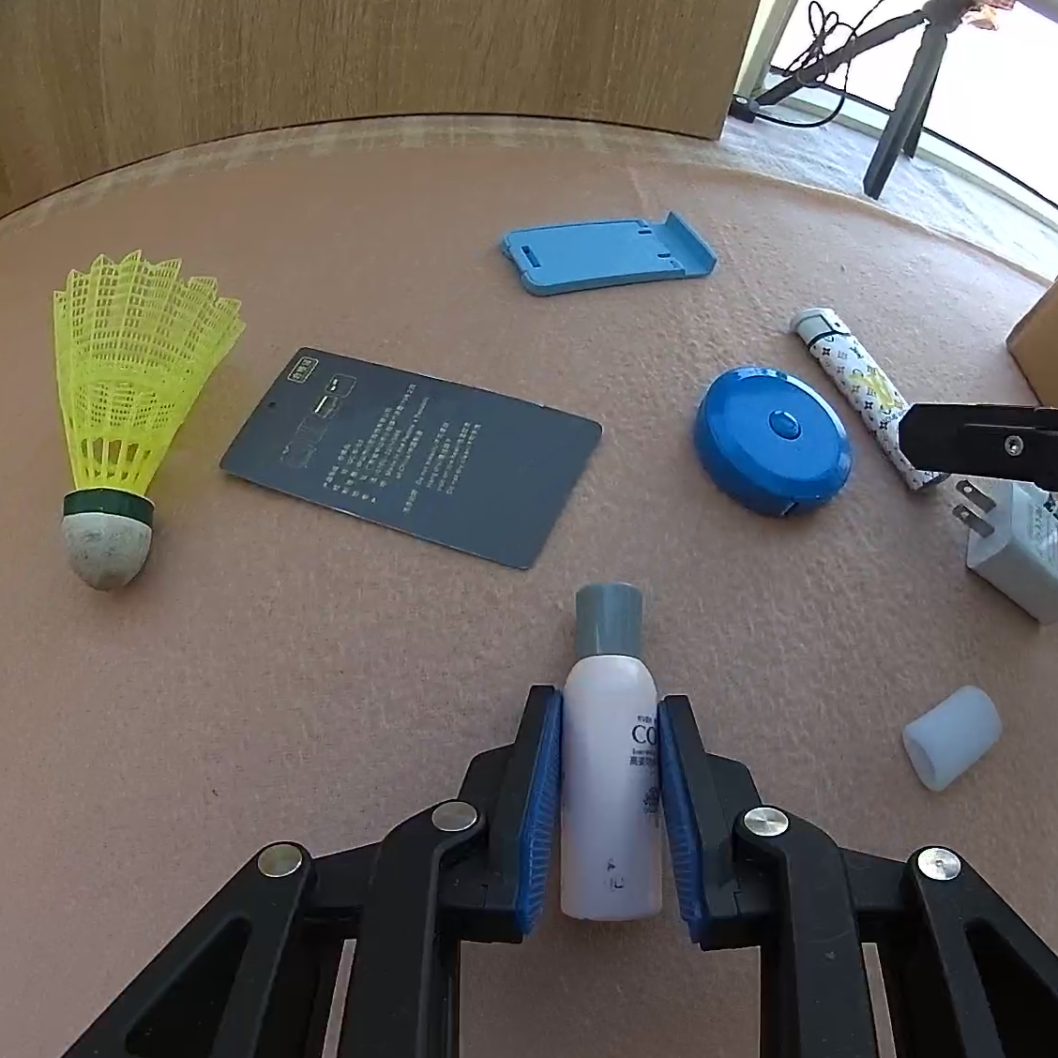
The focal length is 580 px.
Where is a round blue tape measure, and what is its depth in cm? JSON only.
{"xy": [774, 447], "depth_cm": 15.8}
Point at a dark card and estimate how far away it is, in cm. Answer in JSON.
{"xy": [413, 452], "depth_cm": 14.7}
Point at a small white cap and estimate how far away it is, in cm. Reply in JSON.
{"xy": [952, 738], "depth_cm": 13.4}
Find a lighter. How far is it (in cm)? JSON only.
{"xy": [858, 382], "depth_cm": 18.9}
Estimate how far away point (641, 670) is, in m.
0.120
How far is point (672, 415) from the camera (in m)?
0.173
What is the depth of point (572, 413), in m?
0.165
